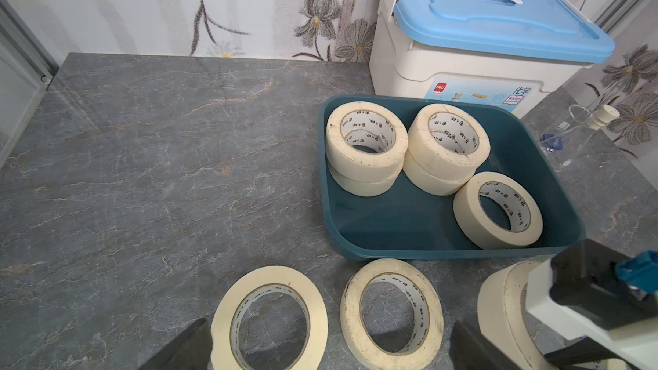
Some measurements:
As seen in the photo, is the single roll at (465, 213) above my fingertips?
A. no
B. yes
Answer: B
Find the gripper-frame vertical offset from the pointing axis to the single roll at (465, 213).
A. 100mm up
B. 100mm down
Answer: B
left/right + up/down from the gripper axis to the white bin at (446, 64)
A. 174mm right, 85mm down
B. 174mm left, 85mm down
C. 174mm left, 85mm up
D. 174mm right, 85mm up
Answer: D
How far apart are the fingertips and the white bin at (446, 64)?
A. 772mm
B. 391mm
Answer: B
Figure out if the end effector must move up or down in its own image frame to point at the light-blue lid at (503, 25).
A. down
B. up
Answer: B
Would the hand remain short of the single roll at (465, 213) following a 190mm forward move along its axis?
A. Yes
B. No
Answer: A
